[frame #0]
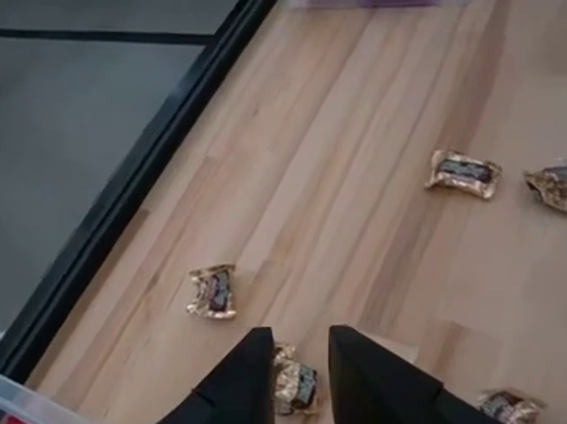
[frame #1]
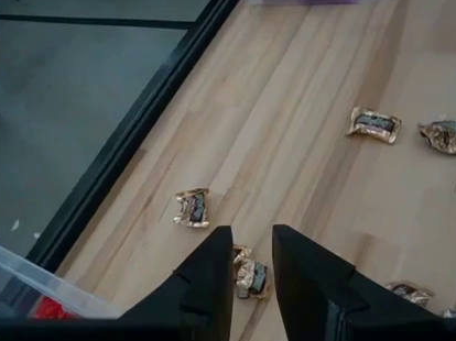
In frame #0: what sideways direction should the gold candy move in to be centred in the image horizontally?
Left.
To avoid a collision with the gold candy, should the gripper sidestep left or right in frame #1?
Left.
